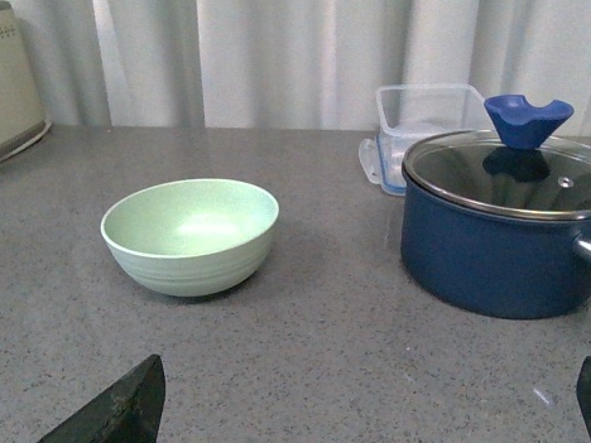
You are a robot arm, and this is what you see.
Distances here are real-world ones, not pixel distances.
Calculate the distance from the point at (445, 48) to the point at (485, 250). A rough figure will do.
Around 0.44 m.
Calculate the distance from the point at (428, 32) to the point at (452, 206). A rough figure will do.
Around 0.43 m.
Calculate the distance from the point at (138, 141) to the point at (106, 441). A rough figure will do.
Around 0.72 m.
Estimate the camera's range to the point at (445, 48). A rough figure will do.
0.69 m, roughly.
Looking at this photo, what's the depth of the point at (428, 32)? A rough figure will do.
Around 0.69 m.
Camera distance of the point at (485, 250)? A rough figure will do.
Somewhere near 0.34 m.
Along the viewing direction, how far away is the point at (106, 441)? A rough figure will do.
Roughly 0.08 m from the viewpoint.
